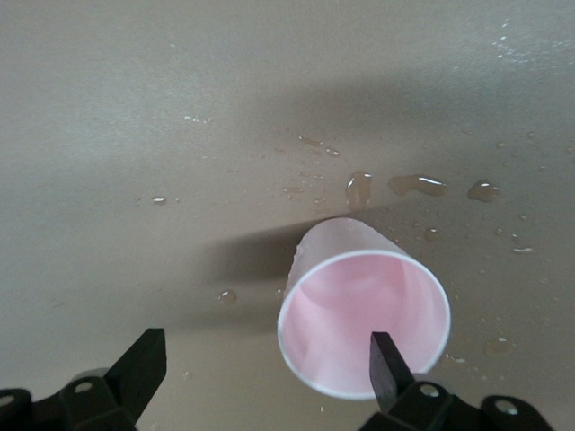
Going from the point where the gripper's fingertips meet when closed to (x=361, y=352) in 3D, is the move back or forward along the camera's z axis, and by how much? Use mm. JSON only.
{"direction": "forward", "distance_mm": 21}

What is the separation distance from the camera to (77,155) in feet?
0.696

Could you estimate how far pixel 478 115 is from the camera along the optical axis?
21.0 cm

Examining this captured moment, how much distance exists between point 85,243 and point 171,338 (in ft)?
0.292

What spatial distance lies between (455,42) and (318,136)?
9.4cm

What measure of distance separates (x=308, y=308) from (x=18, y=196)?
0.196 meters

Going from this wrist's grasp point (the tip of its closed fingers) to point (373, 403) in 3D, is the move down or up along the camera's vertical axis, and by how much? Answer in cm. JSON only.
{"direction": "down", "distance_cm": 8.4}

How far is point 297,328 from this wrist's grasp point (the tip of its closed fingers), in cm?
2.4

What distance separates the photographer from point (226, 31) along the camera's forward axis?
194 mm

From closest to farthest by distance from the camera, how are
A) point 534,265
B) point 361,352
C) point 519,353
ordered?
1. point 361,352
2. point 534,265
3. point 519,353

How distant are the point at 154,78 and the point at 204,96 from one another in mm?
30

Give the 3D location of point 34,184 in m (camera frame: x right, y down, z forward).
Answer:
(-0.161, -0.022, 0.217)

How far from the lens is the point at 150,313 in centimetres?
24.6

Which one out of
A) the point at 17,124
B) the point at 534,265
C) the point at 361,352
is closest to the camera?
the point at 361,352

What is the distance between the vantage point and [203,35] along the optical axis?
19.4 centimetres

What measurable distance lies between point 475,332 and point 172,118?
25.8cm

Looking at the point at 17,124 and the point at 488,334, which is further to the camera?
the point at 488,334

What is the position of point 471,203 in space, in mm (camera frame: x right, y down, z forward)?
(118, -10, 226)

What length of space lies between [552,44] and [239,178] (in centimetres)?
19.8

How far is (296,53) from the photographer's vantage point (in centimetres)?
19.8

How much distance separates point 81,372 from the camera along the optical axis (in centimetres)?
25.9

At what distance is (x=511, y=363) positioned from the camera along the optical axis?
0.265 meters

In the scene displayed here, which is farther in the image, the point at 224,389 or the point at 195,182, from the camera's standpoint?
the point at 224,389

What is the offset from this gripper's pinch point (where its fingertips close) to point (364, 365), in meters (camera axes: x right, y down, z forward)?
(0.048, 0.013, 0.014)

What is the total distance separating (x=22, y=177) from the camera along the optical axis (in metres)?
0.215

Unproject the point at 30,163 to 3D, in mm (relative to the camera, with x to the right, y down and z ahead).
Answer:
(-161, -34, 213)

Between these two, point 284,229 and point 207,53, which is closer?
point 207,53
